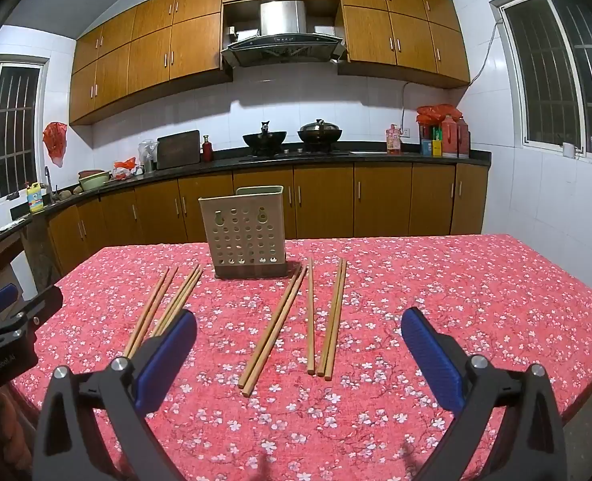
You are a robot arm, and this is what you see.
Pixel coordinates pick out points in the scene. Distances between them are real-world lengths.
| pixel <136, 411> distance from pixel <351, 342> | 25.2 cm |
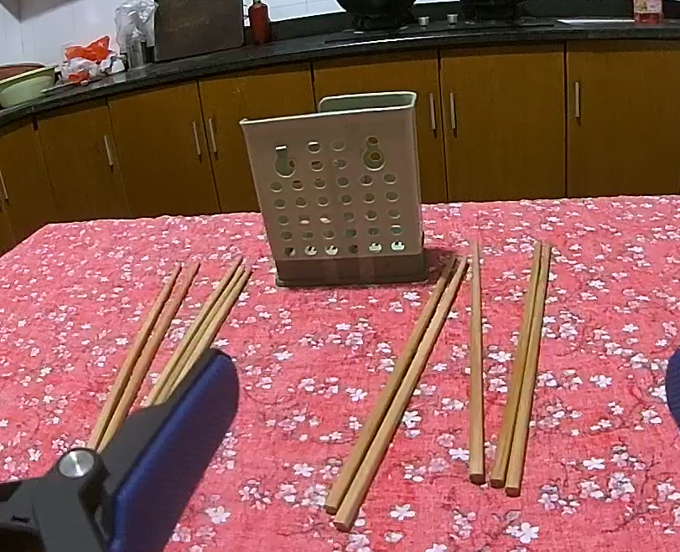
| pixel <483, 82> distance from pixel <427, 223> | 105.5 cm |
